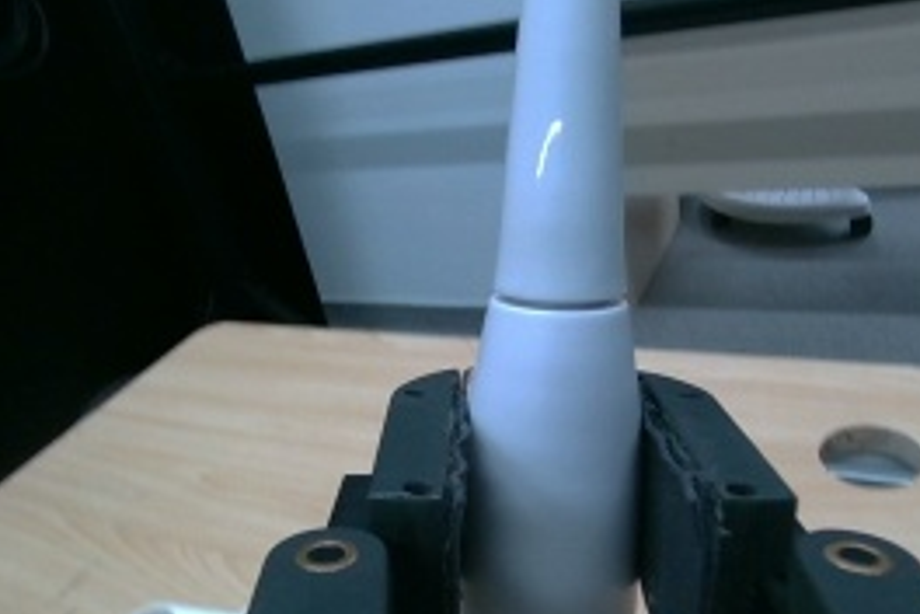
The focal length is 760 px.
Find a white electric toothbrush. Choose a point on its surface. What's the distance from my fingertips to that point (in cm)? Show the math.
Where the fingertips would meet: at (539, 430), depth: about 11.2 cm
White electric toothbrush: at (555, 395), depth: about 8.7 cm
Forward = object depth - fingertip depth = 8.7 - 11.2 = -2.5 cm
Right of the fingertips: about 0.0 cm
Down from the fingertips: about -0.5 cm
Straight-line distance = sqrt(forward^2 + right^2 + down^2) = sqrt((-2.5)^2 + 0.0^2 + (-0.5)^2) = 2.5 cm
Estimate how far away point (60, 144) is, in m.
1.374
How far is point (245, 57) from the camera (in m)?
1.415
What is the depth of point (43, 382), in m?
1.387
